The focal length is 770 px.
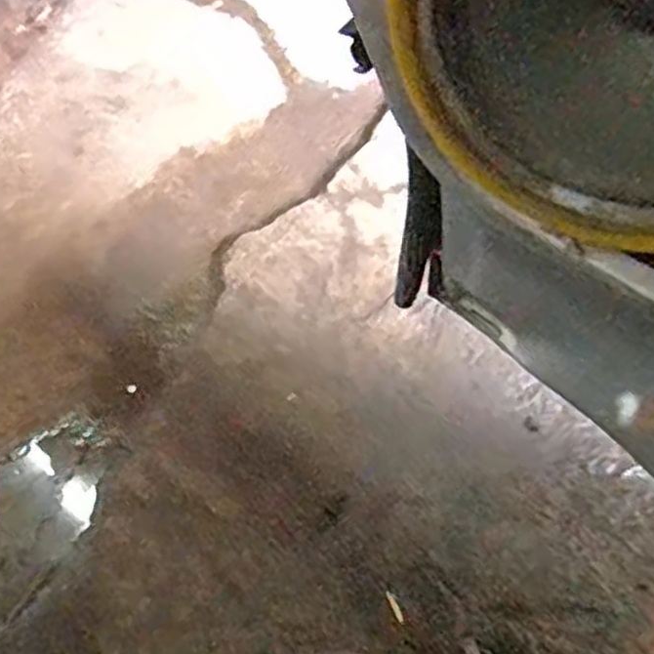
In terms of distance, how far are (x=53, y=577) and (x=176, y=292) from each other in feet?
1.314

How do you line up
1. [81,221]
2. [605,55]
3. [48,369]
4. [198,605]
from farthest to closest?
[81,221] → [48,369] → [198,605] → [605,55]

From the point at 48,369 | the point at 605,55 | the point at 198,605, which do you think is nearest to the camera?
the point at 605,55

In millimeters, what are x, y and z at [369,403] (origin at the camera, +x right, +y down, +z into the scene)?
(51, 97, 1002)

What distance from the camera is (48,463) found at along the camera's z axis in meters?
0.912

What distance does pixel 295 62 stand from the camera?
1.264 metres

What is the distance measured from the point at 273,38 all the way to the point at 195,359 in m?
0.603

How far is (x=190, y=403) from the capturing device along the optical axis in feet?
3.178

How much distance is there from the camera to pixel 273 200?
3.684 ft

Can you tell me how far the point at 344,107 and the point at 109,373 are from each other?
1.842ft

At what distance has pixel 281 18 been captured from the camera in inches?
50.79

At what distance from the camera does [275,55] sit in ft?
4.191

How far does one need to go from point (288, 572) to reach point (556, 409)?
0.388 meters

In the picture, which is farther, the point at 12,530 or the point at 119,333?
the point at 119,333

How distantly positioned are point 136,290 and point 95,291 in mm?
59

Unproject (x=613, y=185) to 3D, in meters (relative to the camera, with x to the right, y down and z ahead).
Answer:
(0.106, -0.053, 0.308)

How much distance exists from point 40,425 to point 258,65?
69.0 cm

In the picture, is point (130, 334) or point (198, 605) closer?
point (198, 605)

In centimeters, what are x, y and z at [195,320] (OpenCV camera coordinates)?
(-17.6, -0.8, 101.7)

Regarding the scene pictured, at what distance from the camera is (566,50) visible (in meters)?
0.292

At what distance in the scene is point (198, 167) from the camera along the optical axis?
114.5 centimetres

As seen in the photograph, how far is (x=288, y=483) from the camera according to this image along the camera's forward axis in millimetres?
939

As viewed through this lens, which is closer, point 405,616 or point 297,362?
point 405,616
